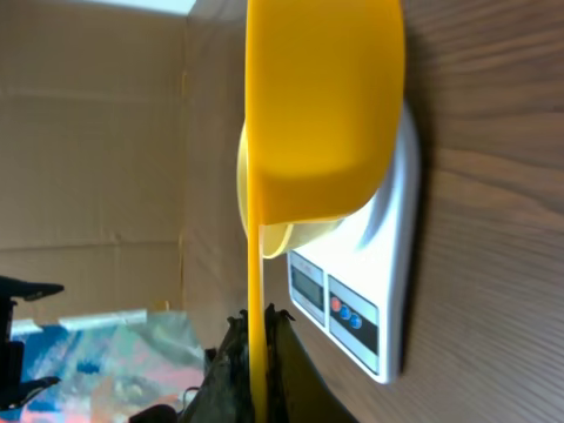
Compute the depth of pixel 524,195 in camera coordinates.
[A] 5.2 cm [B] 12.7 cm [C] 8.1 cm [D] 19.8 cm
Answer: D
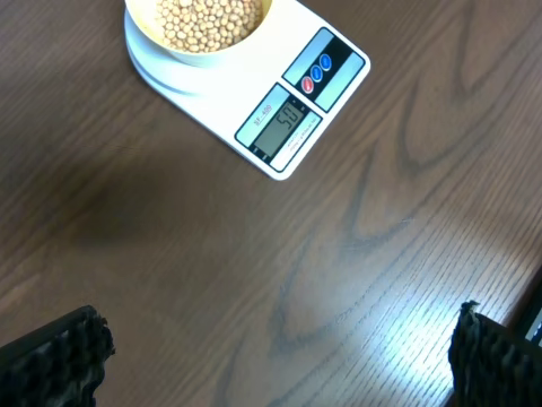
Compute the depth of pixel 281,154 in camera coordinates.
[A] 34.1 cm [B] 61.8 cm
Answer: A
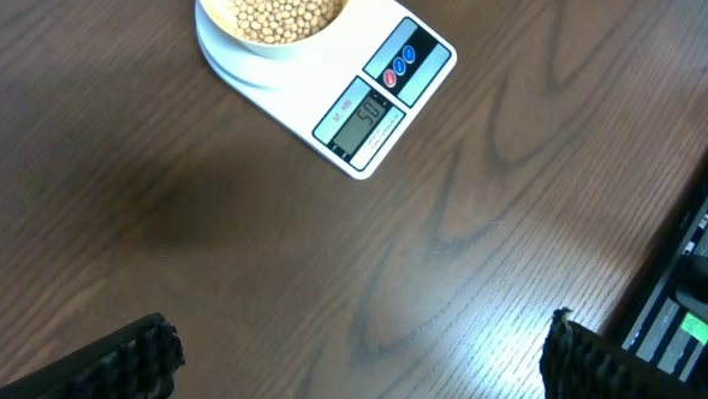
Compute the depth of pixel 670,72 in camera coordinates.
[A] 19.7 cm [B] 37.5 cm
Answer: B
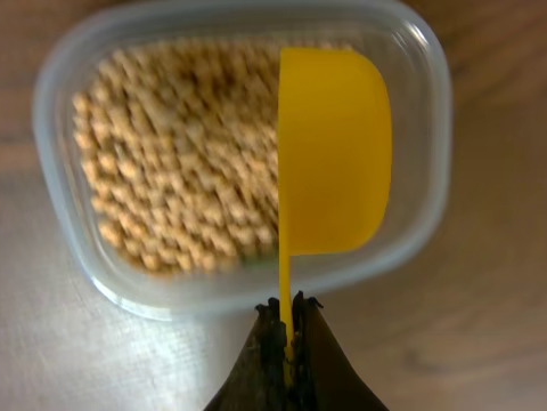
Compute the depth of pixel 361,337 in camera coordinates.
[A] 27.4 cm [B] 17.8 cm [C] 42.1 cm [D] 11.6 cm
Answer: A
